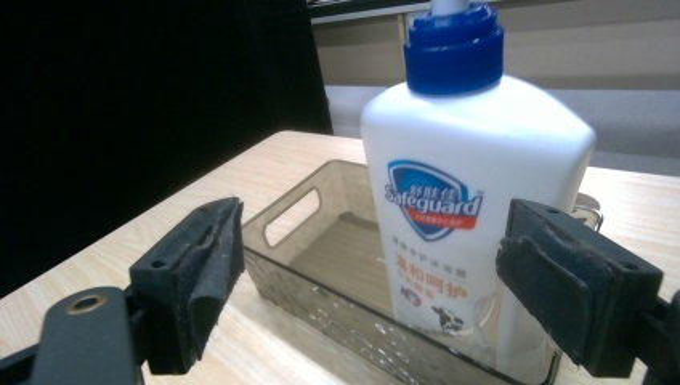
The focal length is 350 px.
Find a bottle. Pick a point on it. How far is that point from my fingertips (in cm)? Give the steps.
Where the fingertips would meet: at (367, 212), depth ≈ 11.2 cm
Bottle: at (475, 143), depth ≈ 12.3 cm
Forward = object depth - fingertip depth = 12.3 - 11.2 = 1.1 cm
Right of the fingertips ≈ 3.9 cm
Down from the fingertips ≈ -2.4 cm
Total distance = sqrt(forward^2 + right^2 + down^2) = sqrt(1.1^2 + 3.9^2 + (-2.4)^2) = 4.7 cm
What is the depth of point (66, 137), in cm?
106.0
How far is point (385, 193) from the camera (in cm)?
17.3
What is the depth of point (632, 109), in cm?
172.5
